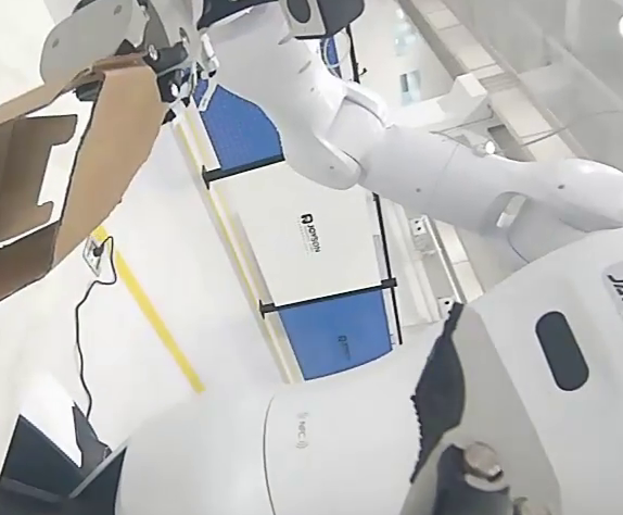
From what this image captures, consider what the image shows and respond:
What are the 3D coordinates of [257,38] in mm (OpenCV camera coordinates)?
(-43, -177, 430)

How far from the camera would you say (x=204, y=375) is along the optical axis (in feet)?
9.228

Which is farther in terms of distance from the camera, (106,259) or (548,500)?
(106,259)

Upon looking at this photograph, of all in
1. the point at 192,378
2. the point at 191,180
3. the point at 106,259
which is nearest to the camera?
the point at 106,259

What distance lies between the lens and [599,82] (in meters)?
6.113

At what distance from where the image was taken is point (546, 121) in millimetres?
6563

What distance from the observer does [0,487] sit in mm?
719

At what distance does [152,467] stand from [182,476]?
0.153 feet

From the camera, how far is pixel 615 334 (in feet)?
1.297

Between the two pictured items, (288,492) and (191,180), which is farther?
(191,180)

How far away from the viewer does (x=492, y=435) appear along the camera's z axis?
0.096 m

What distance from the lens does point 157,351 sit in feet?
7.424

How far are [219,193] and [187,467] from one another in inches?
137.30

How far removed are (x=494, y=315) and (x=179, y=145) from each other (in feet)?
9.874

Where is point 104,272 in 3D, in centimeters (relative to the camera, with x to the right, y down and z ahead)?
(-78.6, 5.3, 190.0)

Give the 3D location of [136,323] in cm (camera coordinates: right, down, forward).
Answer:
(-72.6, 27.5, 209.2)

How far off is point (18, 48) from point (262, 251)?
379.3 cm

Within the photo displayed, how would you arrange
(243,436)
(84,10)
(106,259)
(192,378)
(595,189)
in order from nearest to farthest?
(84,10), (243,436), (595,189), (106,259), (192,378)

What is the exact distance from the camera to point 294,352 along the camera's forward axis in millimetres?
4682

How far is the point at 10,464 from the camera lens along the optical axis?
0.742 meters

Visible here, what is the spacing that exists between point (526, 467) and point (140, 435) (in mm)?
568

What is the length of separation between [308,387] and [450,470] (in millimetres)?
478

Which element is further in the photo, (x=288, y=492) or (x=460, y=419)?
(x=288, y=492)
